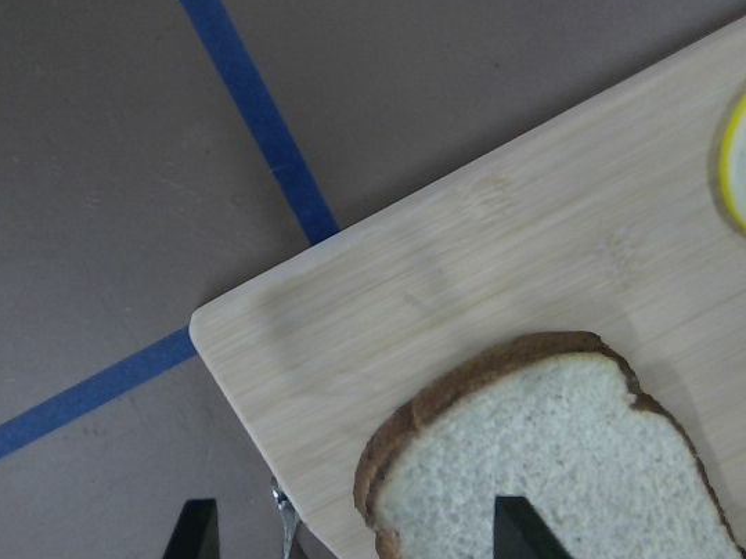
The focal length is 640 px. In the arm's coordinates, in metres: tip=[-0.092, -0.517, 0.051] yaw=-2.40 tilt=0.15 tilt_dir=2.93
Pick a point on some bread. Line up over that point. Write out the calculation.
Bread: pixel (547, 419)
Spot straight below the gripper: (333, 453)
Error right in the picture: about 0.061 m
Error up in the picture: about 0.013 m
Picture right, in the arm's axes = (cos(yaw), sin(yaw)) = (cos(-2.40), sin(-2.40)) = (-0.737, -0.675)
Picture up, in the arm's axes = (-sin(yaw), cos(yaw)) = (0.675, -0.737)
Move = error right * picture right + error up * picture up = 0.061 * (-0.737, -0.675) + 0.013 * (0.675, -0.737) = (-0.036, -0.051) m
Goal = tip + move = (-0.092, -0.517) + (-0.036, -0.051) = (-0.128, -0.568) m
Length of the move = sqrt((-0.036)^2 + (-0.051)^2) = 0.062 m
Lined up before moving (within 0.02 m)? 0.062 >= 0.02, so no
